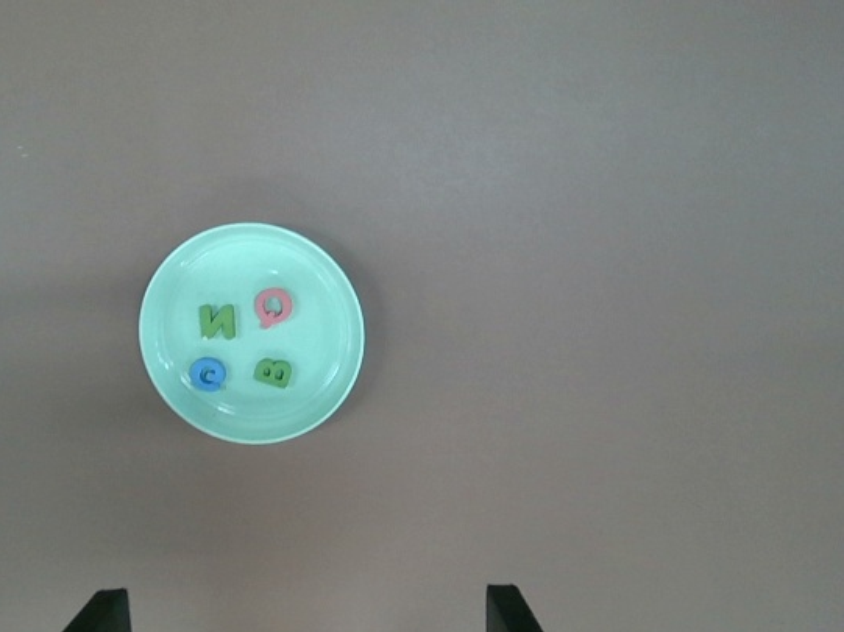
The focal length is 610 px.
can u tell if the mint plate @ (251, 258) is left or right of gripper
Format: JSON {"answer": "left"}
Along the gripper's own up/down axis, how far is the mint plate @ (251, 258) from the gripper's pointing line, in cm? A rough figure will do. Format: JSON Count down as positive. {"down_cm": -12}
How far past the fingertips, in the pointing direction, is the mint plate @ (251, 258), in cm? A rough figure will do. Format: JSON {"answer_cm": 39}
